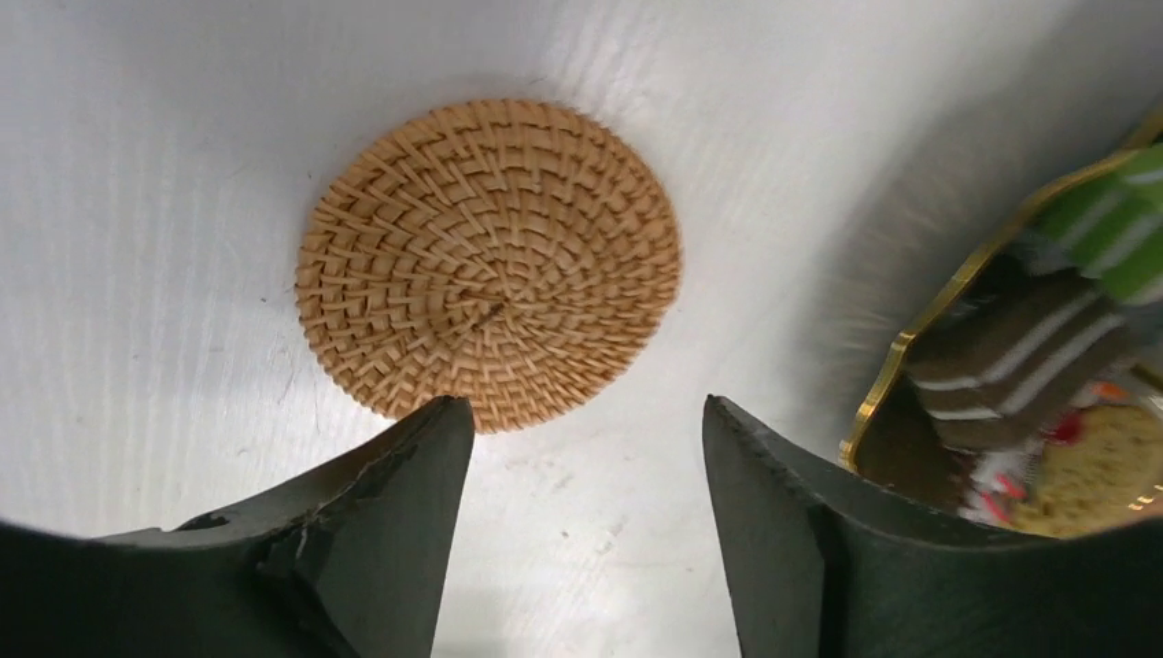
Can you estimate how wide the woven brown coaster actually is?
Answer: About 0.098 m.
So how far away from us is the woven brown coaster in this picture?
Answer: About 0.149 m.
